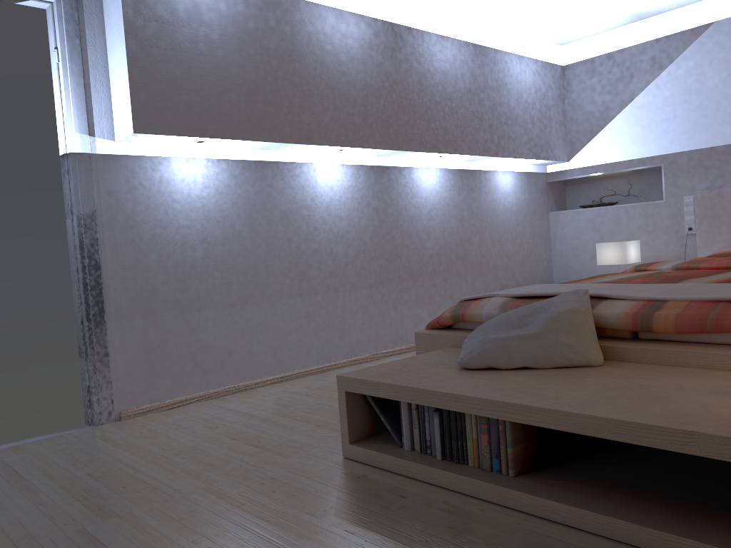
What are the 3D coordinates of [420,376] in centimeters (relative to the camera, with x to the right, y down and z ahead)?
(19, 35, 217)

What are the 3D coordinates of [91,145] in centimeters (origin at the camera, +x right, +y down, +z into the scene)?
(-132, -62, 305)

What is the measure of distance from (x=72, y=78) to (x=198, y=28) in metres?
0.66

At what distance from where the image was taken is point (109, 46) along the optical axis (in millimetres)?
3083

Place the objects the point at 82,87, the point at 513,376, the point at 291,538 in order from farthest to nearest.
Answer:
the point at 82,87, the point at 513,376, the point at 291,538

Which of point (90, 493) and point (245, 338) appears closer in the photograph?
point (90, 493)

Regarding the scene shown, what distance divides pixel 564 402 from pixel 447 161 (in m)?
3.33

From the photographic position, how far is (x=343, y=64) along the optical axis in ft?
12.6

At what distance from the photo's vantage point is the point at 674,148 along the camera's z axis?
4879 millimetres

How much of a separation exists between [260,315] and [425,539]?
2.22 m

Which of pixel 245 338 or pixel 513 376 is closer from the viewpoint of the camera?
pixel 513 376

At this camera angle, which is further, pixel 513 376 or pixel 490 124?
pixel 490 124

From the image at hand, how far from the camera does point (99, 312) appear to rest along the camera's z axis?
3.05 meters

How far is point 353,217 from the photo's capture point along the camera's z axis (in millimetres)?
4159

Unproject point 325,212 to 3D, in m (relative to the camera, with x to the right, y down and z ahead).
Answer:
(-0.25, -0.39, 4.00)

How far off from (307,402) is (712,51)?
3.90 meters

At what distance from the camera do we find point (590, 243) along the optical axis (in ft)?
17.9

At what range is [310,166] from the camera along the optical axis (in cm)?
393

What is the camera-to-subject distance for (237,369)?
3.56 metres

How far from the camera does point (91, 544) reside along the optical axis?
68.8 inches

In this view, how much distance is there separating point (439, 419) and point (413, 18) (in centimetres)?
312

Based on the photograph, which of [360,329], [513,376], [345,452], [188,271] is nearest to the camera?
[513,376]

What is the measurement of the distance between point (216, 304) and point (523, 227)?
2.99 m
